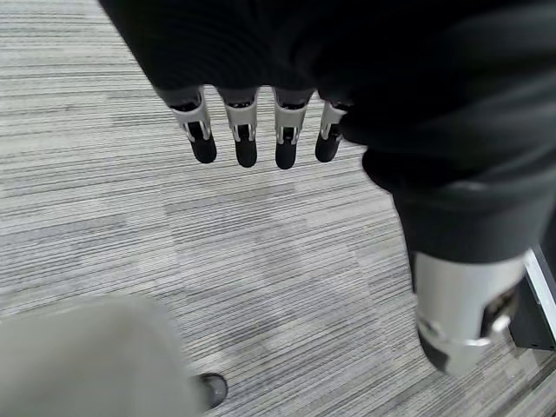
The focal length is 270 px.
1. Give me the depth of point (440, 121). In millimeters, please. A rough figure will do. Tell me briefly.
It's roughly 43 mm from the lens.
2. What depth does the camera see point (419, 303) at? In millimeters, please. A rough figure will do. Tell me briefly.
I'd say 77 mm.
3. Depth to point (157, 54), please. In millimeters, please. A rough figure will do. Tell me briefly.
79 mm.
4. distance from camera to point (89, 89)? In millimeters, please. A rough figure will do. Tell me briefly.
659 mm from the camera.
